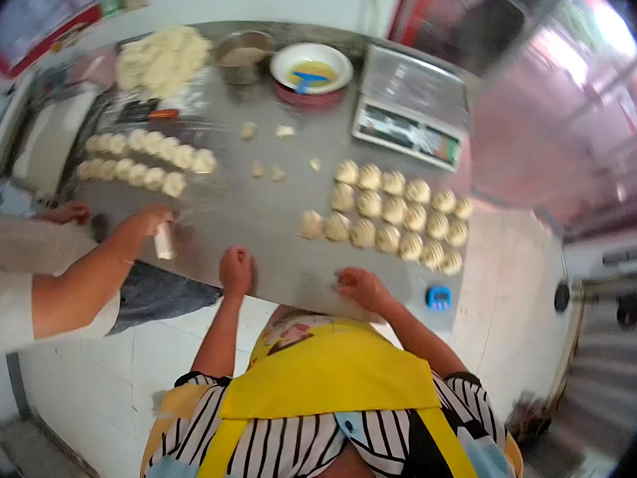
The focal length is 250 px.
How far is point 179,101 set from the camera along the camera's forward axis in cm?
65.0

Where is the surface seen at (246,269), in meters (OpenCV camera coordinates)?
(-0.163, 0.069, 0.555)

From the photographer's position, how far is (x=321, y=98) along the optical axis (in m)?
0.706

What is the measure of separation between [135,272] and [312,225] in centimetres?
51.0

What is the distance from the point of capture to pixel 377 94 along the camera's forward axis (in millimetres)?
603

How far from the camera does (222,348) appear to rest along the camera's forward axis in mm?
419

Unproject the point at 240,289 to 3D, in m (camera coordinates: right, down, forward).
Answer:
(-0.164, 0.107, 0.510)

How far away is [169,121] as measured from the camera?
635mm

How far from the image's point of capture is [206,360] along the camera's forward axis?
0.390 metres

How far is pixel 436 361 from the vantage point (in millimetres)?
383

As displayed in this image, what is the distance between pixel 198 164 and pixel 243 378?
21.58 inches

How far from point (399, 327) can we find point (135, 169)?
778 mm

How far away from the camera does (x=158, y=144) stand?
23.38 inches

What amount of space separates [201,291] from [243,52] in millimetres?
1003

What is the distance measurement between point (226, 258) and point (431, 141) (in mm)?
624

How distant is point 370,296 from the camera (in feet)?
1.543

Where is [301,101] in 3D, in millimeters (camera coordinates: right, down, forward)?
(-50, -435, 714)
